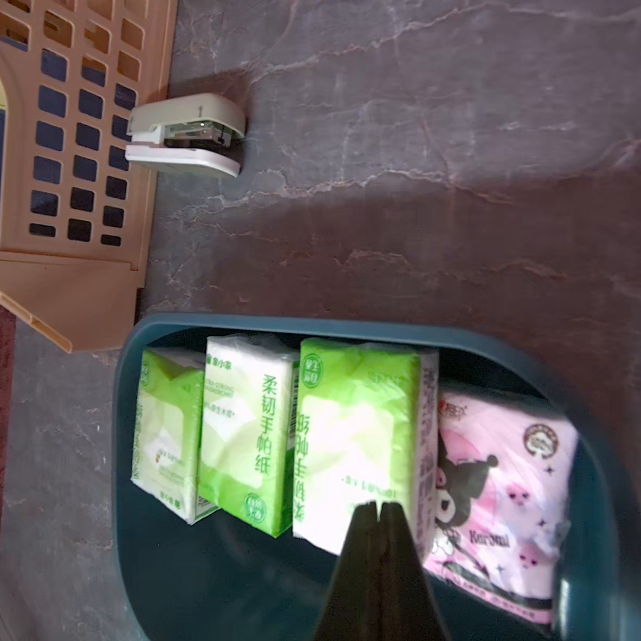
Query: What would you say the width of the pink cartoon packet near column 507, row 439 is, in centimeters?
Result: About 4.5 cm.
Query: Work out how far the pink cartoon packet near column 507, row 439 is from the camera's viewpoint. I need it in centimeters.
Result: About 12.8 cm.
